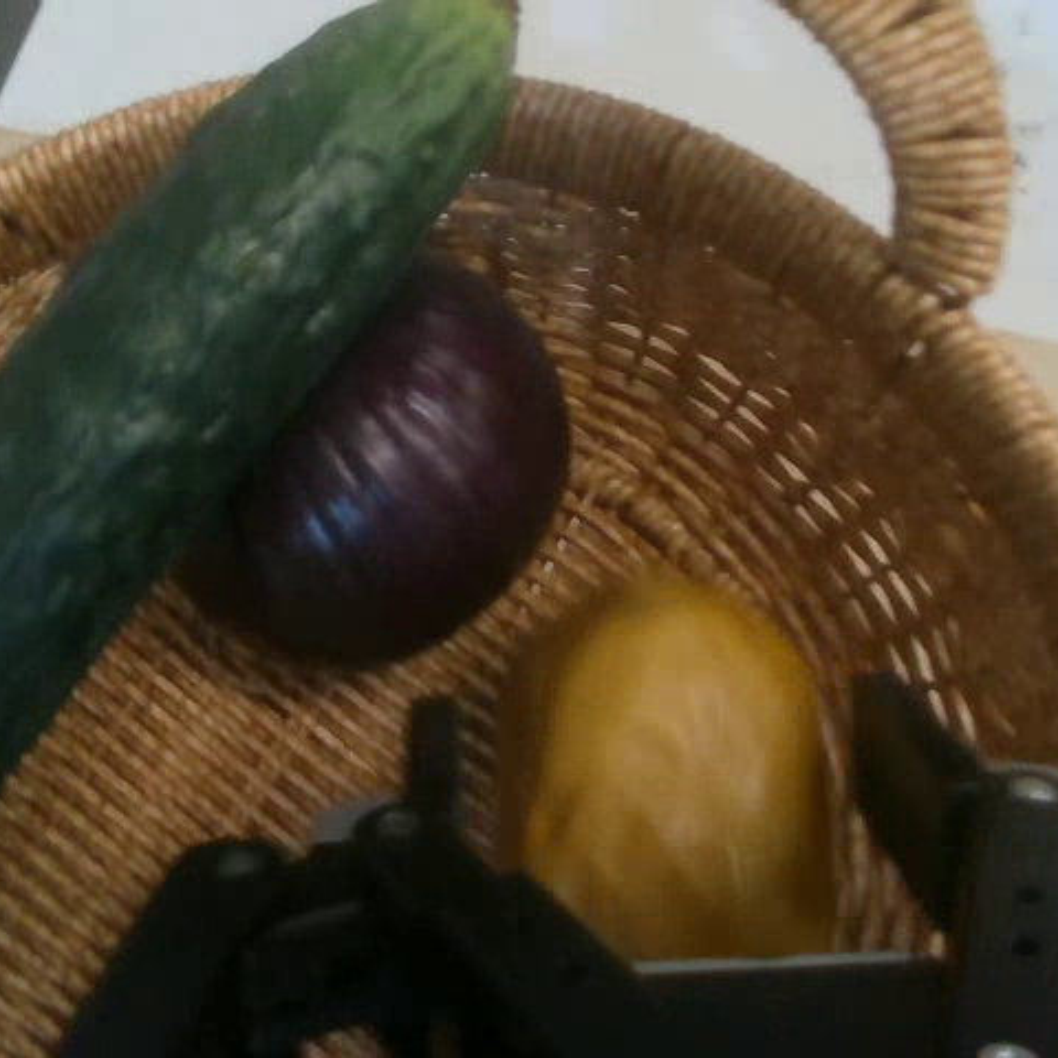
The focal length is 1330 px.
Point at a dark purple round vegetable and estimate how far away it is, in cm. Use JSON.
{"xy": [400, 497], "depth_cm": 22.6}
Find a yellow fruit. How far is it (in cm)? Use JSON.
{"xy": [677, 761], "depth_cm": 19.9}
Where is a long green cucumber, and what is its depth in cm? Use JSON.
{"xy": [84, 505], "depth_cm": 19.6}
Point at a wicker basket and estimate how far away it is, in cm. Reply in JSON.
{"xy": [743, 422], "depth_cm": 26.0}
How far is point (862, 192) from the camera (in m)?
0.31
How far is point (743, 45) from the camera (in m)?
0.33
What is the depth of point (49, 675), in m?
0.20
